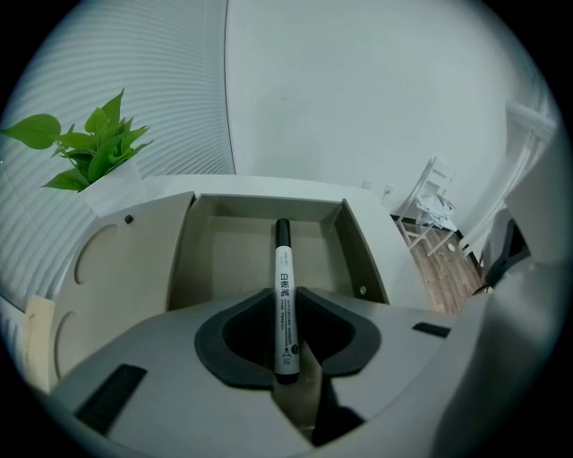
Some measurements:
distance from camera to the black-capped white marker at (284, 269):
0.115 m.
viewer distance to the box floor at (224, 256):
0.131 m.
viewer distance to pixel (330, 207):
0.157 m.
pixel (212, 112) distance to camera:
0.505 m.
camera range to pixel (345, 108):
0.653 m.
pixel (382, 216) depth value:
0.202 m.
